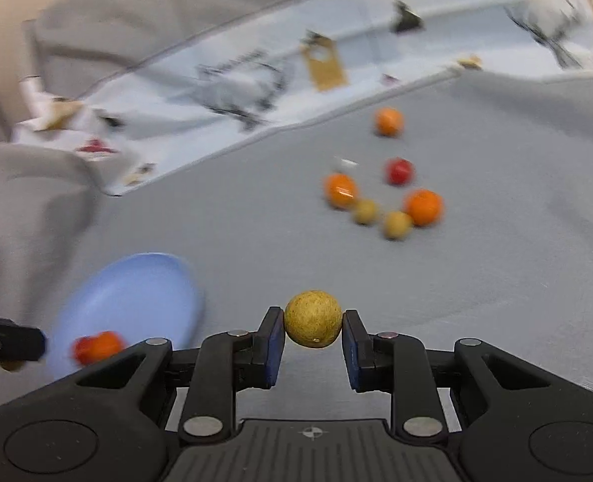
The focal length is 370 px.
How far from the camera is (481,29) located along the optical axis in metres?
0.555

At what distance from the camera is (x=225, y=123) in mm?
691

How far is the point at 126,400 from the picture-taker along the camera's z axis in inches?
2.48

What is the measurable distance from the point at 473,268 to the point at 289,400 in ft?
0.650

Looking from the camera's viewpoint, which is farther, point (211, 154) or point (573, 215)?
point (211, 154)

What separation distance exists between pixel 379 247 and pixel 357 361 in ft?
0.930

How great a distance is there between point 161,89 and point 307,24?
1.002 feet

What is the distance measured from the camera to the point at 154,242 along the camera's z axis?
49.7 centimetres

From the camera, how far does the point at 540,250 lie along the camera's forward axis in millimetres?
297

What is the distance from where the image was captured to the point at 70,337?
14.92 inches

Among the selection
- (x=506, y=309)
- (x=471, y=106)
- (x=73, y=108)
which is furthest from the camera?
(x=73, y=108)

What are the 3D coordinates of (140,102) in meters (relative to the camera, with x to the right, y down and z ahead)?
(-0.314, -0.273, 0.663)

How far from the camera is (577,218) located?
0.994ft

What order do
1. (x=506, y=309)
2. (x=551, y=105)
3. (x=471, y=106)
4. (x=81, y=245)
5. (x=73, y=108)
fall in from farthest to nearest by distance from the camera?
(x=73, y=108), (x=81, y=245), (x=471, y=106), (x=551, y=105), (x=506, y=309)

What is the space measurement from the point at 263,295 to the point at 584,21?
0.798 meters

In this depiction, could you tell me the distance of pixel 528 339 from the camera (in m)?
0.246

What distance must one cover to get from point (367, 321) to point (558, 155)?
1.042 feet

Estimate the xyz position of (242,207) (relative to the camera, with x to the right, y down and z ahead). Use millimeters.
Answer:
(-71, -45, 493)

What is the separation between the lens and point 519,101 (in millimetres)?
443

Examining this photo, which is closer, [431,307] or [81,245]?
[431,307]

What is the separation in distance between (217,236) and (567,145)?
1.531ft

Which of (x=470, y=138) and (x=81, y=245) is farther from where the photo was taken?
(x=81, y=245)

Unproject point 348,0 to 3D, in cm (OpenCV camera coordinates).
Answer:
(8.7, -42.4, 55.7)
